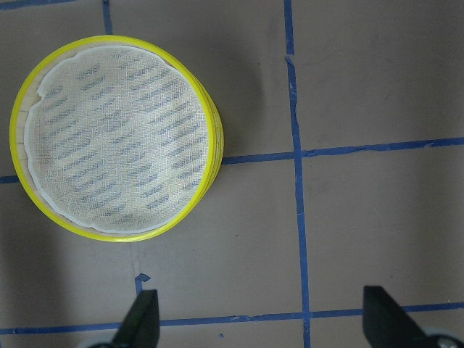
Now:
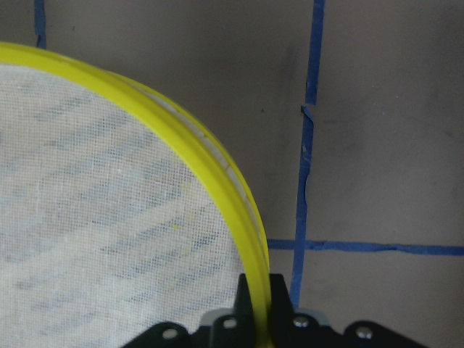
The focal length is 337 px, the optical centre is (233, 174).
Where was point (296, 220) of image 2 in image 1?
[292, 136]
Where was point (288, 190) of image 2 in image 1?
[284, 116]
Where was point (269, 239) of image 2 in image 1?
[275, 153]
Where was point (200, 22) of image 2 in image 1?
[210, 11]
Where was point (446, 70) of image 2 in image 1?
[381, 18]
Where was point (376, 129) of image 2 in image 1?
[338, 65]
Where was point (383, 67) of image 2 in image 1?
[336, 22]
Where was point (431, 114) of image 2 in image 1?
[375, 49]
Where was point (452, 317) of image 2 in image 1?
[416, 195]
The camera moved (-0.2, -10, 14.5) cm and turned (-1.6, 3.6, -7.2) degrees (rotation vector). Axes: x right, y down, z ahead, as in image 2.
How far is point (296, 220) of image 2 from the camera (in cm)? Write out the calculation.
Match in image 1: (292, 136)
Lens distortion: small
Without the rotation = (292, 136) rotated by (1.6, -3.6, 7.2) degrees = (275, 133)
Shift in y = 133 − 220 = -87 px
Pixels from centre = 133 − 174 = -41 px
Depth = (focal length × move down − pixels from centre × move ahead) ÷ shift = (337 × (-10) − (-41) × 14.5) ÷ (-87) = (-3370 − (-594.5)) ÷ (-87) = -2775.5 ÷ (-87) = 31.9 cm
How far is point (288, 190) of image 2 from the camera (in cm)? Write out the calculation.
Match in image 1: (284, 116)
Lens distortion: small
Without the rotation = (284, 116) rotated by (1.6, -3.6, 7.2) degrees = (270, 112)
Shift in y = 112 − 190 = -78 px
Pixels from centre = 112 − 174 = -62 px
Depth = (focal length × move down − pixels from centre × move ahead) ÷ shift = (337 × (-10) − (-62) × 14.5) ÷ (-78) = (-3370 − (-899)) ÷ (-78) = -2471 ÷ (-78) = 31.7 cm
